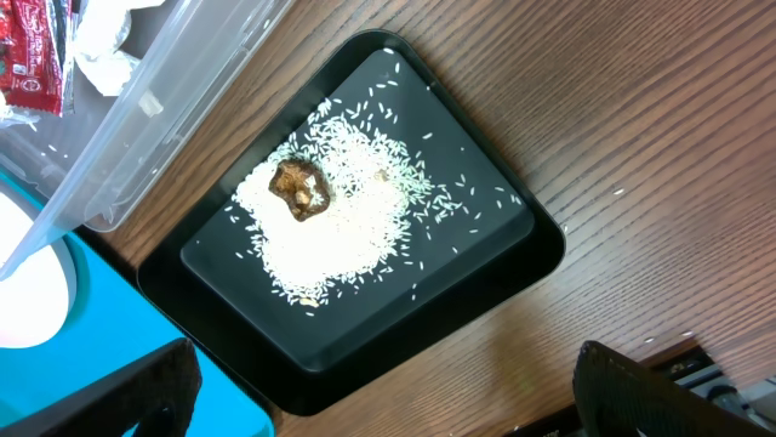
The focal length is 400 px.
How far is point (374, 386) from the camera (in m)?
0.37
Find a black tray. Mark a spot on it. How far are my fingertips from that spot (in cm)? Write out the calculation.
Where the fingertips would meet: pixel (383, 361), depth ≈ 9.5 cm
Black tray: pixel (306, 378), depth ≈ 36.1 cm
Ahead = object depth − fingertip depth = 36.1 − 9.5 = 26.6 cm
Right of the fingertips ≈ -7.2 cm
Down from the fingertips ≈ 11.3 cm
Total distance = √(ahead² + right² + down²) = √(26.6² + (-7.2)² + 11.3²) = 29.8 cm
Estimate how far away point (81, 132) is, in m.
0.29
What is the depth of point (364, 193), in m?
0.28
